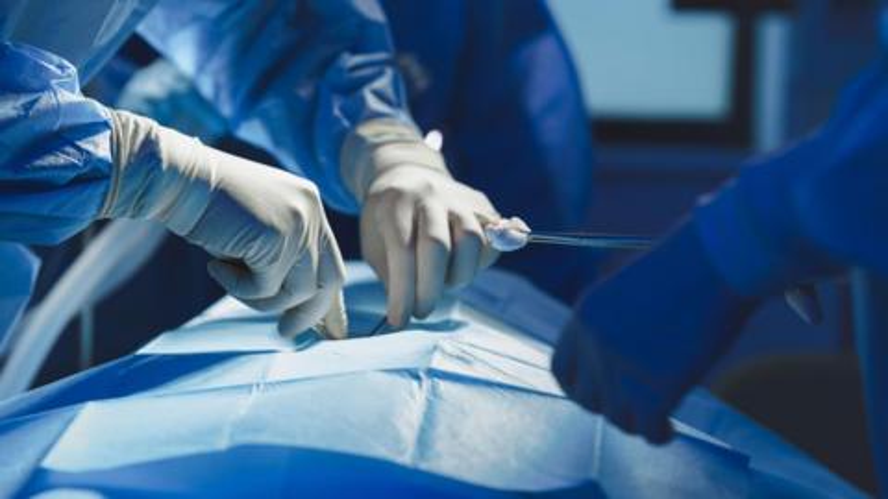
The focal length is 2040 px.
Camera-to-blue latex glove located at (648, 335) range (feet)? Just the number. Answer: 4.5
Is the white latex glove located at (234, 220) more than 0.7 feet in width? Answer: no
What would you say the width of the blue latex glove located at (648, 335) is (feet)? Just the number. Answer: 0.3
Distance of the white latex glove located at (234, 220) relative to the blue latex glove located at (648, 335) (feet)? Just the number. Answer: 1.5
